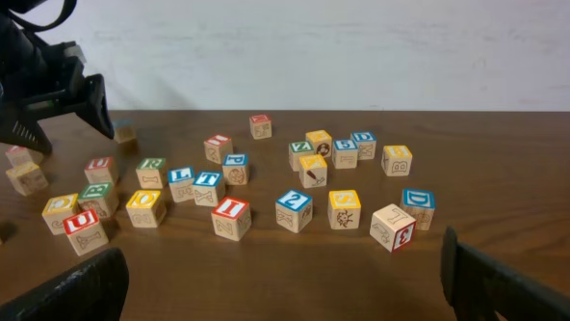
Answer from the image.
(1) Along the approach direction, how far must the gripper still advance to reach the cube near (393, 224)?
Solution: about 17.4 cm
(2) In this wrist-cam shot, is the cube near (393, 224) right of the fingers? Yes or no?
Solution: yes
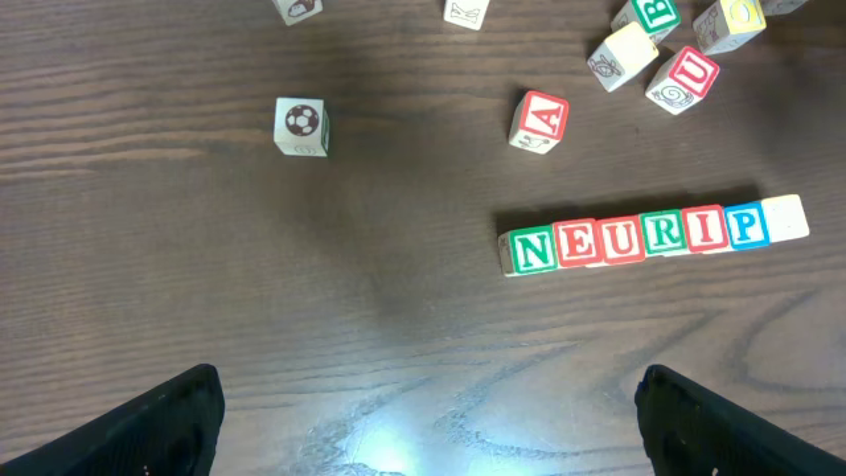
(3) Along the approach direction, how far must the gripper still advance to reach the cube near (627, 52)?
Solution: about 25.1 cm
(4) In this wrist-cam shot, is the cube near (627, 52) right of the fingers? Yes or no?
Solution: yes
